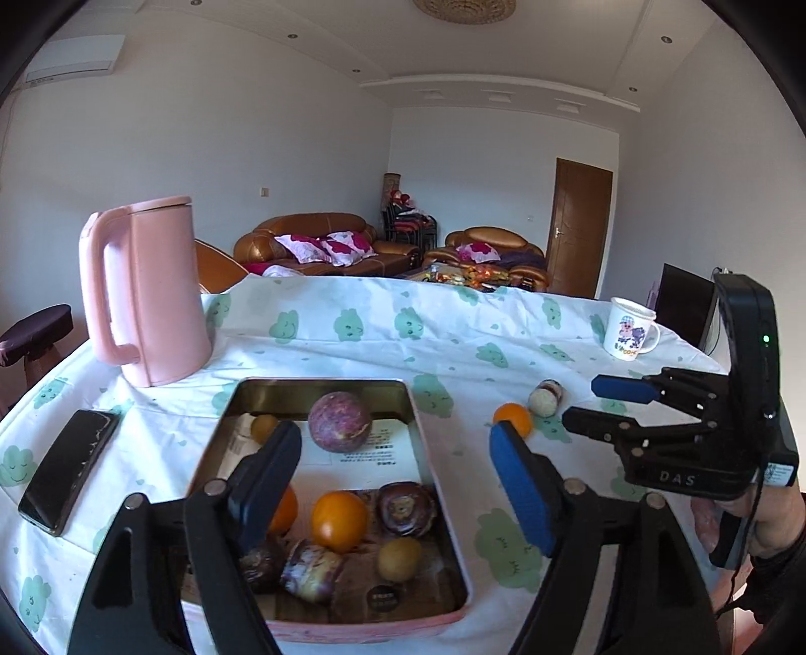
To focus on the purple passion fruit @ (339, 421) instead of the kiwi, should a photographer set the lens farther or nearer? Format: JSON
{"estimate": "farther"}
A puck slides from the tall pink kettle horizontally toward the right border of the image. Will it go over the image's central vertical line? Format: JSON
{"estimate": "yes"}
If the hand sits mid-frame, which side of it, left or right, has more room to spare because of the tall pink kettle? Format: JSON
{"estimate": "right"}
Looking from the bottom of the picture upward, is the kiwi seen later than the purple passion fruit @ (339, 421)? Format: JSON
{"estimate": "no"}
If each object's y is its pixel distance from the top edge of the image, which is farther from zero, the purple passion fruit @ (339, 421) or the kiwi? Format: JSON
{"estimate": "the kiwi"}
